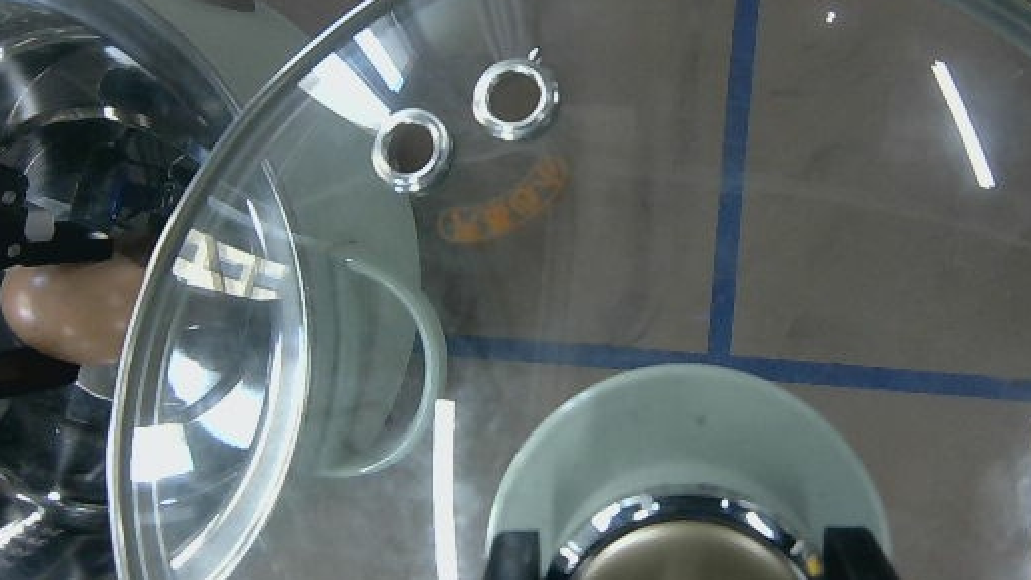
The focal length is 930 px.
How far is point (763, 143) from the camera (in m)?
0.361
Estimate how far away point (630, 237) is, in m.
0.370
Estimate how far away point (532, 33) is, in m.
0.233
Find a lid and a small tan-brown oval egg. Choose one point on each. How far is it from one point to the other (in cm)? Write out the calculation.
Lid: at (733, 207), depth ≈ 38.2 cm
Small tan-brown oval egg: at (69, 310), depth ≈ 31.6 cm
Difference across the image ≈ 23.8 cm
Depth difference = 38.2 - 31.6 = 6.6 cm
Total distance = sqrt(difference across the image^2 + depth difference^2) = sqrt(23.8^2 + 6.6^2) = 24.7 cm
